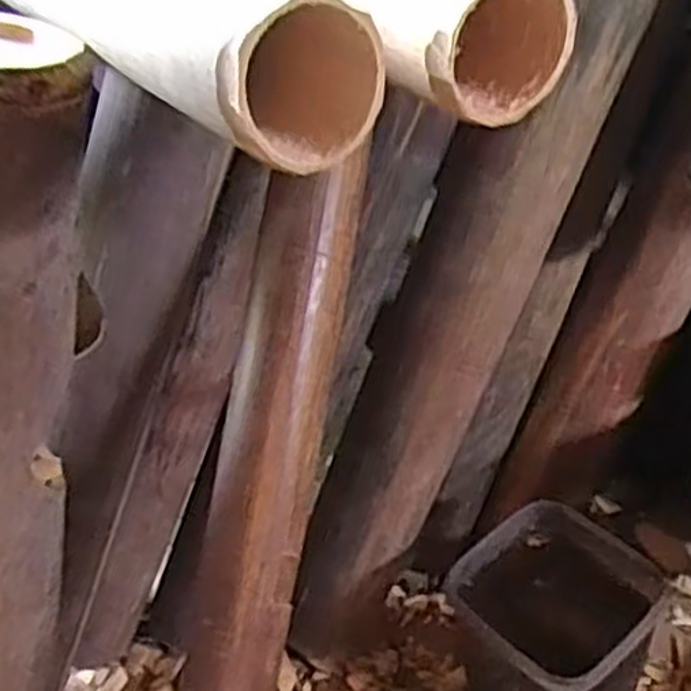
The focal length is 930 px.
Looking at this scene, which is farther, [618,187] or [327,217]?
[618,187]

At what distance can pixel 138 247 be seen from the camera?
0.469 meters

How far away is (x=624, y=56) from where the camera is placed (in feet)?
1.632

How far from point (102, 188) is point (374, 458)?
0.250m

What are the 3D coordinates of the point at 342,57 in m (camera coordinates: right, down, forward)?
(-0.001, -0.077, 0.245)

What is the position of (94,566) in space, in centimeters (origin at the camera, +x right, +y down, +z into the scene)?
(-15.2, 13.4, 56.9)

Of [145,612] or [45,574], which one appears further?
[145,612]

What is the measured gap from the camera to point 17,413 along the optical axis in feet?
1.251

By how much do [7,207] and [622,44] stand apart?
33.3 centimetres

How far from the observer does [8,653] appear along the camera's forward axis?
0.448m

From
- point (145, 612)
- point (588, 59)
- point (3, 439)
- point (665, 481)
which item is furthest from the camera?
point (665, 481)

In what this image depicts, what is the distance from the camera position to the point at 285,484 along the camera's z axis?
442 millimetres

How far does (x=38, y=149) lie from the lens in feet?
1.066

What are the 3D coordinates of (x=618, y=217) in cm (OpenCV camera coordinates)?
(18.9, -8.9, 63.5)

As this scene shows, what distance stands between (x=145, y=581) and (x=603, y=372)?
354 mm

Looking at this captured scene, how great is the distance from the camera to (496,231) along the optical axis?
0.531 meters

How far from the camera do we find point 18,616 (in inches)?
17.35

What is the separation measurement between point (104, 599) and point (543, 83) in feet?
1.578

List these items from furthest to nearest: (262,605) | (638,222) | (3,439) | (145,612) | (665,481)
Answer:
(665,481) > (145,612) > (638,222) > (262,605) > (3,439)

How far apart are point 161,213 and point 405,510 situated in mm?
262

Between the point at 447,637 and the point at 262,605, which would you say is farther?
the point at 447,637

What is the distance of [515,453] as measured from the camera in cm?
69.9

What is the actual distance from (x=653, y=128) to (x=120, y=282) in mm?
364
